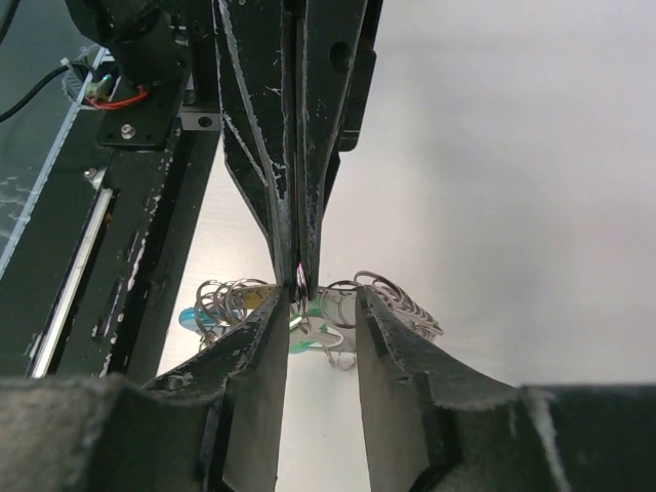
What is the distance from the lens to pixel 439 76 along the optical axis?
0.44m

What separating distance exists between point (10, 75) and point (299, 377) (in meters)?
0.46

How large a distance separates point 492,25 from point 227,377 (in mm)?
505

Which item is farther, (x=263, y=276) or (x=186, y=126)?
(x=263, y=276)

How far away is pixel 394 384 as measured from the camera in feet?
0.25

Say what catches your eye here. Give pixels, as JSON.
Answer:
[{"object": "keyring", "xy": [395, 299]}]

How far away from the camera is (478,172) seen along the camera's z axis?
1.272ft

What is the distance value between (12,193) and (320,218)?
39.6 centimetres

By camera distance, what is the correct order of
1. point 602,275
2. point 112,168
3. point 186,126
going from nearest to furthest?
point 186,126, point 602,275, point 112,168

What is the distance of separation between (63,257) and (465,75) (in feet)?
1.35

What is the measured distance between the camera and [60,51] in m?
0.49

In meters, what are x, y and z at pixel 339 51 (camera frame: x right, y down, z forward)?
(0.004, -0.064, 0.145)

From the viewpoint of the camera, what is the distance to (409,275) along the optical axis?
0.35 metres

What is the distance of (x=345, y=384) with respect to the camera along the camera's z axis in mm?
320

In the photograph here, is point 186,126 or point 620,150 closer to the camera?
point 186,126

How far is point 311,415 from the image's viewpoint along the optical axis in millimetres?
312

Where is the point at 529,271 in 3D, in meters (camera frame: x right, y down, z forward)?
(0.158, 0.020, 0.346)

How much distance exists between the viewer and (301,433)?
0.31 m
